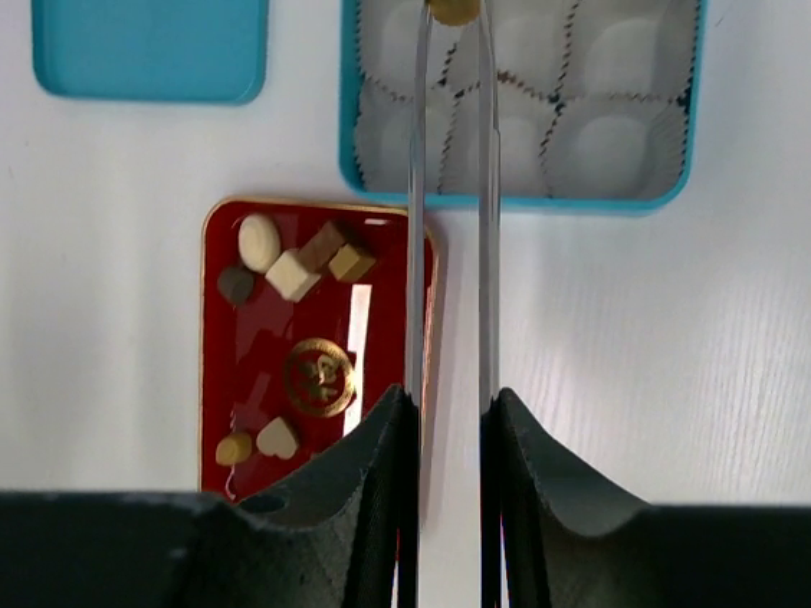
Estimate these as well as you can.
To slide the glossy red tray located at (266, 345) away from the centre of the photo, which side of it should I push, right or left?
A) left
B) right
B)

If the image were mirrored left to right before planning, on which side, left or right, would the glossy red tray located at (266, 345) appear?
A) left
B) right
B)

